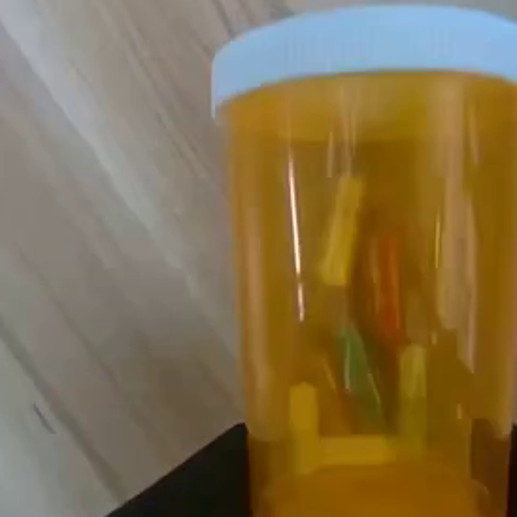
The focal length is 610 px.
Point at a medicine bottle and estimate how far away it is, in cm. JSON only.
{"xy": [374, 297], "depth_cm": 8.2}
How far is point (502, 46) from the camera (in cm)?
8.0
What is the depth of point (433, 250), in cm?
8.2
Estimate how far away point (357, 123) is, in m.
0.079
